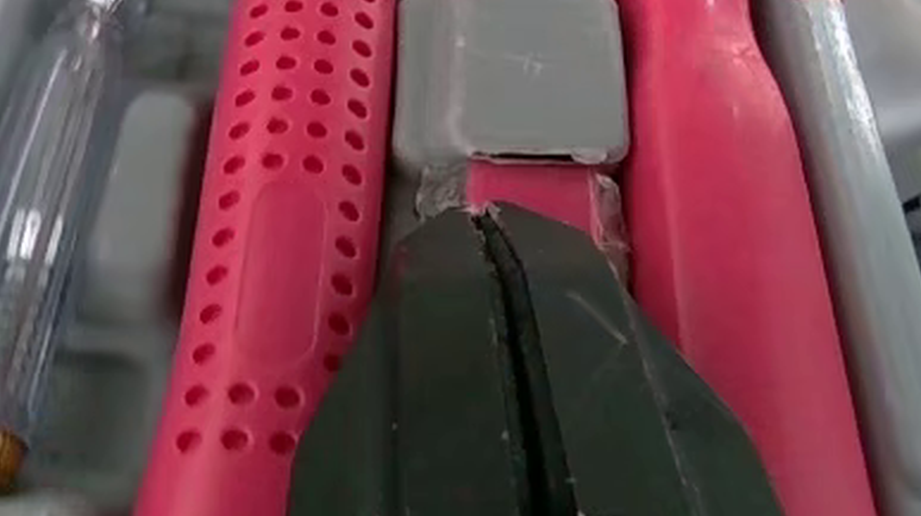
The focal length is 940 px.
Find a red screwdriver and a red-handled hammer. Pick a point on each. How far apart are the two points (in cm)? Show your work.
Red screwdriver: at (724, 193), depth ≈ 10.3 cm
Red-handled hammer: at (293, 217), depth ≈ 9.4 cm
Gap in the image plane ≈ 4.6 cm
Depth gap = 10.3 - 9.4 = 0.9 cm
Distance = sqrt(gap in the image plane^2 + depth gap^2) = sqrt(4.6^2 + 0.9^2) = 4.7 cm
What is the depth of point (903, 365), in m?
0.096
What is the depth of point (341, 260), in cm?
9.4
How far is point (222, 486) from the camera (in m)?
0.078
